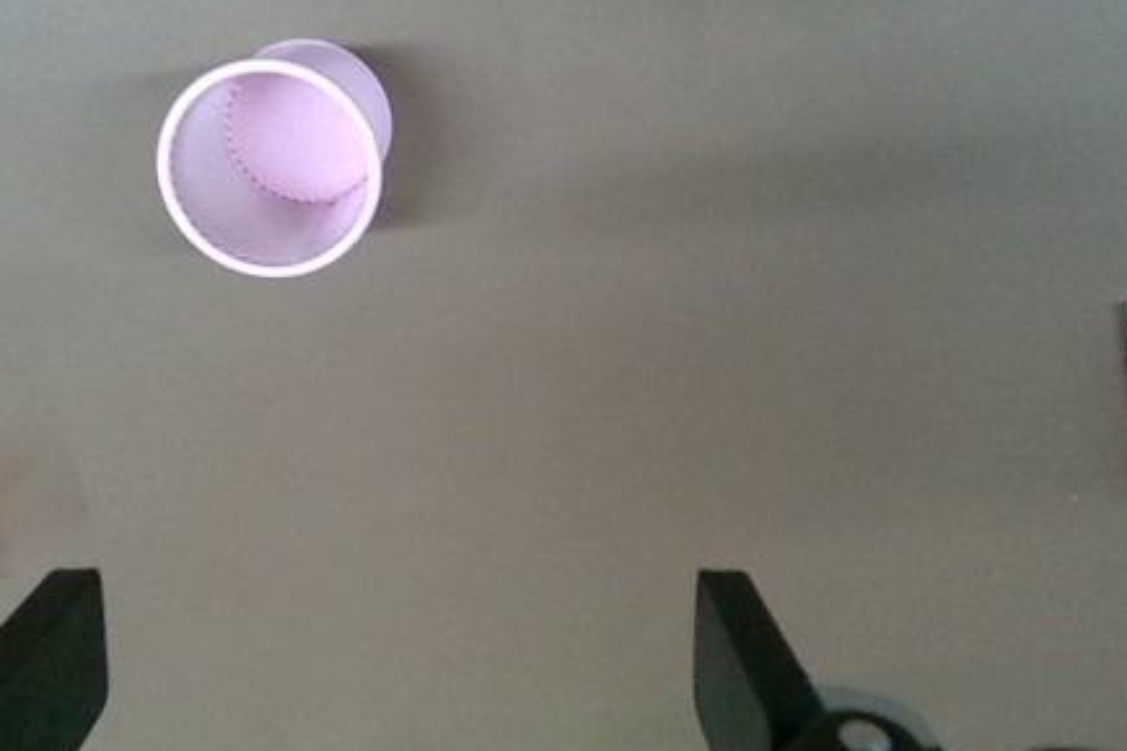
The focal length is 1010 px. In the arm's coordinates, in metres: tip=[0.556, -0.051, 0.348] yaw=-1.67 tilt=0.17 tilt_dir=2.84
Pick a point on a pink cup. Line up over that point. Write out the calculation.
Pink cup: pixel (275, 141)
Where the gripper would land: (466, 203)
Gap right in the picture ≈ -0.093 m
Gap up in the picture ≈ 0.034 m
Picture right, in the arm's axes = (cos(yaw), sin(yaw)) = (cos(-1.67), sin(-1.67)) = (-0.099, -0.995)
Picture up, in the arm's axes = (-sin(yaw), cos(yaw)) = (0.995, -0.099)
Move = gap right × picture right + gap up × picture up = -0.093 × (-0.099, -0.995) + 0.034 × (0.995, -0.099) = (0.043, 0.089) m
Target = tip + move = (0.556, -0.051) + (0.043, 0.089) = (0.599, 0.038) m
Distance to move = √(0.043² + 0.089²) = 0.099 m
Lined up before moving (within 0.02 m)? 0.099 ≥ 0.02, so no
